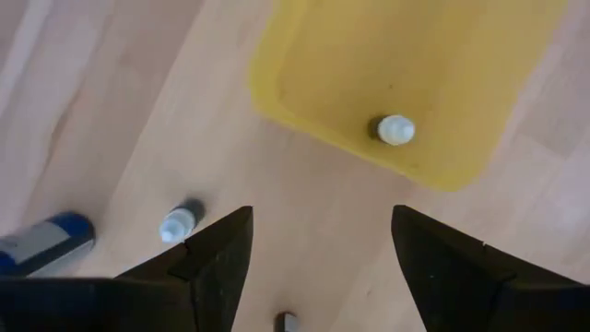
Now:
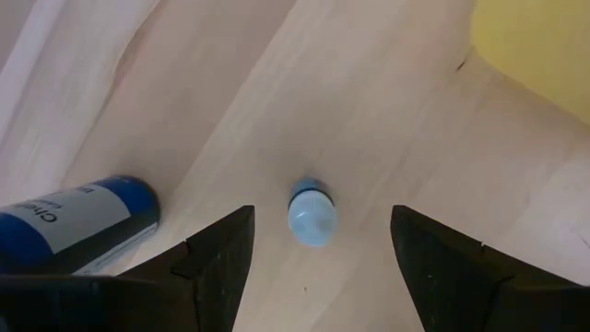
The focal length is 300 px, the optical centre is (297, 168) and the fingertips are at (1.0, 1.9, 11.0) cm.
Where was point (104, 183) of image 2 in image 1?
[52, 219]
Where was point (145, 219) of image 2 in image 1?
[81, 238]
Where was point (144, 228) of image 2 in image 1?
[81, 243]
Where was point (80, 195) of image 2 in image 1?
[34, 230]
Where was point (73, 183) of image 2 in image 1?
[30, 221]
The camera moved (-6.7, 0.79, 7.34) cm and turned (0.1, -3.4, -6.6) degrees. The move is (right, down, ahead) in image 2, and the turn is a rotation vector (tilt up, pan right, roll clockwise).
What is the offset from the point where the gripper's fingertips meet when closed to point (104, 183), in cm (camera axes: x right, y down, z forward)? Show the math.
In image 1: (52, 219)
Lens distortion: small, but the parallax is too slight for a reliable depth
Depth ≈ 11.6 cm
Right of the camera = (x − centre x) × depth ÷ focal length = (104 − 297) × 11.6 ÷ 300 = -7.5 cm
Down from the camera = (y − centre y) × depth ÷ focal length = (183 − 168) × 11.6 ÷ 300 = 0.6 cm
From the fingertips = (right, down, depth) − fingertips = (-7.5, 0.6, 11.6) − (1.0, 1.9, 11.0) = (-8.5, -1.3, 0.6) cm
Between the fingers? no
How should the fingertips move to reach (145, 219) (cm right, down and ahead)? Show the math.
In image 1: (81, 238)
Lens distortion: too large to triangulate
Depth ≈ 12.2 cm
Right of the camera = (x − centre x) × depth ÷ focal length = (145 − 297) × 12.2 ÷ 300 = -6.2 cm
Down from the camera = (y − centre y) × depth ÷ focal length = (219 − 168) × 12.2 ÷ 300 = 2.1 cm
From the fingertips = (right, down, depth) − fingertips = (-6.2, 2.1, 12.2) − (1.0, 1.9, 11.0) = (-7.2, 0.2, 1.2) cm
Between the fingers? no
